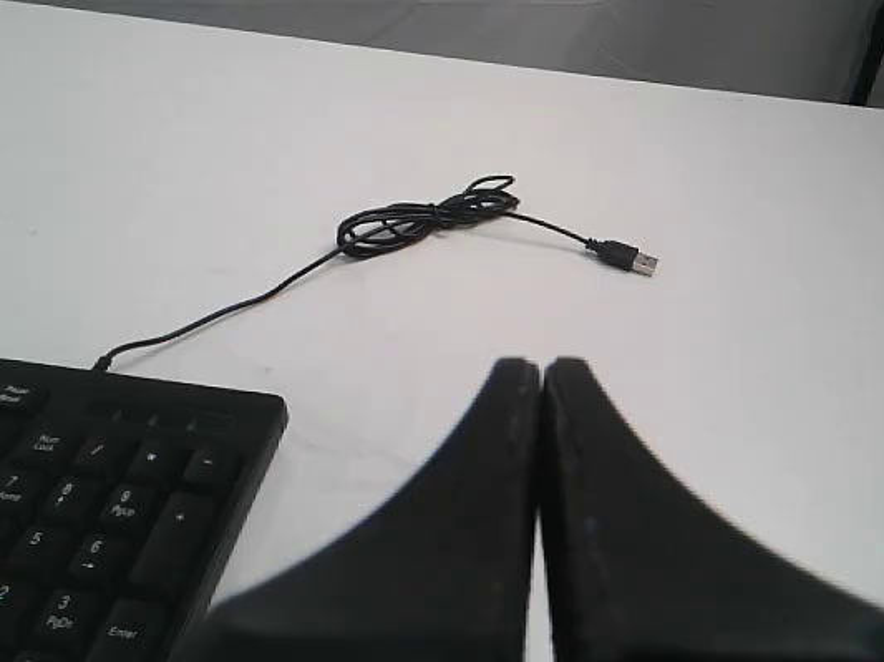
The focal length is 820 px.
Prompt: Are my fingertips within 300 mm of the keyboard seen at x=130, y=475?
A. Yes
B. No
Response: A. Yes

